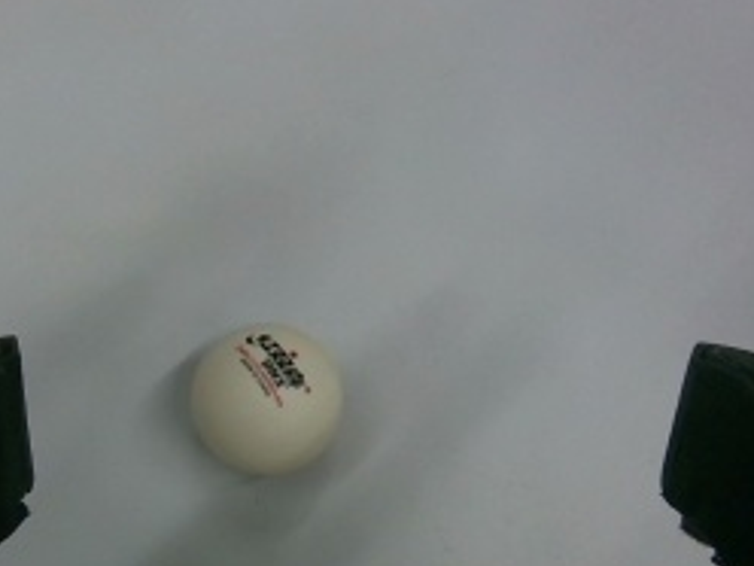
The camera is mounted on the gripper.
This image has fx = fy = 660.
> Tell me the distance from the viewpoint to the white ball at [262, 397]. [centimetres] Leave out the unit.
15.8
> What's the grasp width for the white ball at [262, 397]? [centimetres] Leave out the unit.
3.9
